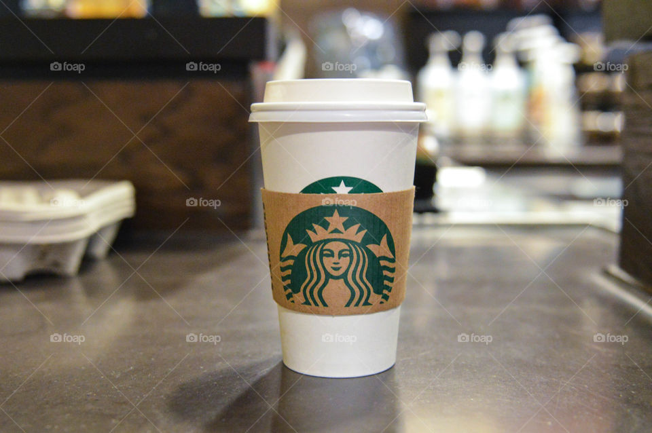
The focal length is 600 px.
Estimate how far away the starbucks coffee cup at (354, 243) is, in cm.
75.6
